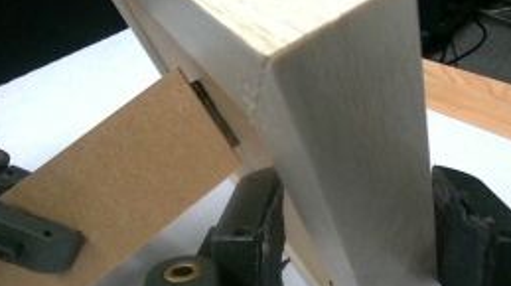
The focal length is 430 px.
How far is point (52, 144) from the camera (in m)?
0.381
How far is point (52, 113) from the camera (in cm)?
41.9
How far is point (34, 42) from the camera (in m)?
0.590
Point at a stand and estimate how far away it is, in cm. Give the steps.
Position in the image: (93, 204)
Opposite edges: (38, 173), (110, 269)
Span in pixels = sqrt((110 - 38)**2 + (269 - 173)**2) = 120 px
True span ~ 5.4 cm
Depth = focal length * true span / span in pixels = 430 * 5.4 / 120 = 19.4 cm
